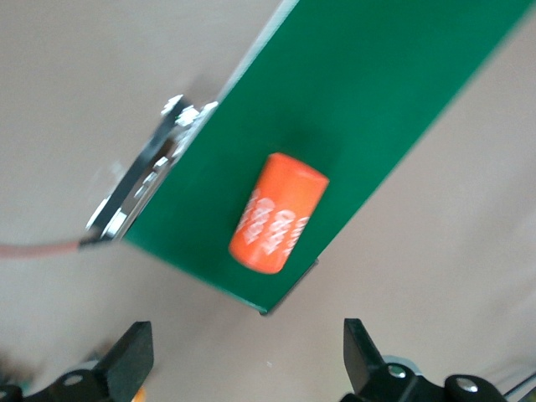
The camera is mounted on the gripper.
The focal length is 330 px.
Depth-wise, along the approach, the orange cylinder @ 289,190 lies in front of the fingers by 7 centimeters.
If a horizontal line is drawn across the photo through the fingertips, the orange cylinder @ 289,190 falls above it.
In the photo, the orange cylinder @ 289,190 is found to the right of the gripper.
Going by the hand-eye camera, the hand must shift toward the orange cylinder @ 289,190 up.
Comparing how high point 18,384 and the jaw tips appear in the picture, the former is lower.
